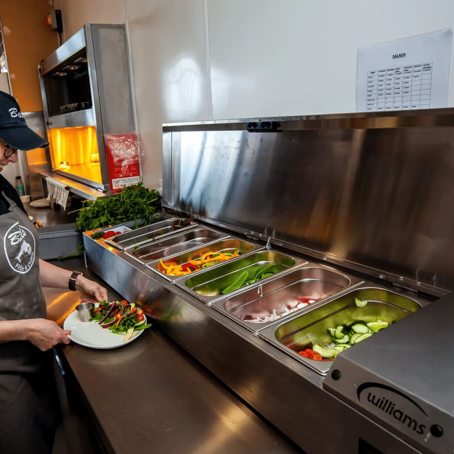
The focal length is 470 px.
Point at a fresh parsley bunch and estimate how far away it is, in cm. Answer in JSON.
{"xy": [119, 208], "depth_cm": 173.4}
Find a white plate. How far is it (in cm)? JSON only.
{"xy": [95, 333], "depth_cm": 114.7}
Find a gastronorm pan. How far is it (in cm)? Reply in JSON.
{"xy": [335, 318], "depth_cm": 94.1}
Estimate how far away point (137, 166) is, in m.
2.011
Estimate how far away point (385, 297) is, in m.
0.956
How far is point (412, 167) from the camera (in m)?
0.917
